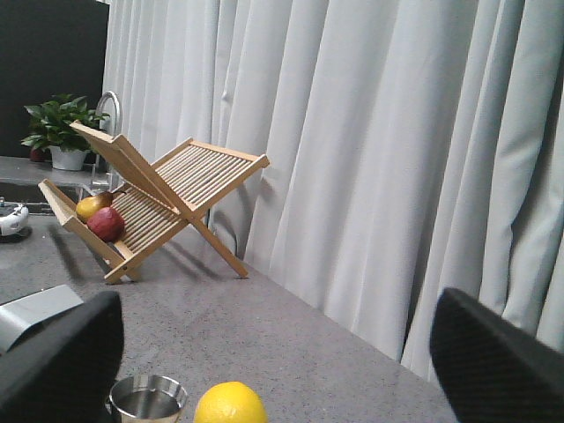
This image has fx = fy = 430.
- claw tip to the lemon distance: 30.1 cm
